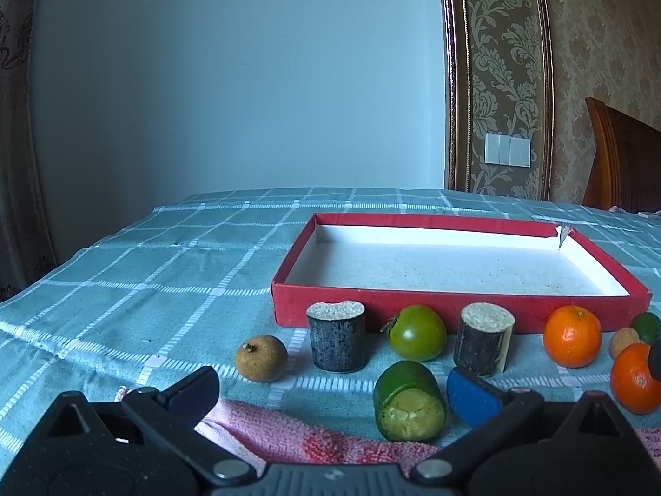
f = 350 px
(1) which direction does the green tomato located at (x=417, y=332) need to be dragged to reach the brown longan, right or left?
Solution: left
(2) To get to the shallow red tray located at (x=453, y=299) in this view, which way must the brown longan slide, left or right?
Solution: right
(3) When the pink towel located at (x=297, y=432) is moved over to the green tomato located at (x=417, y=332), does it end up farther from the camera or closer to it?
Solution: farther
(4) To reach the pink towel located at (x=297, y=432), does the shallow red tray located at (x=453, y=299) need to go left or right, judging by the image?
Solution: left
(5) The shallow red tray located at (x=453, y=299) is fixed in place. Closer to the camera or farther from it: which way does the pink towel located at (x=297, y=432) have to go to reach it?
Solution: farther
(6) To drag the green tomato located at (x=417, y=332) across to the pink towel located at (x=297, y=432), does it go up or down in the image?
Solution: down
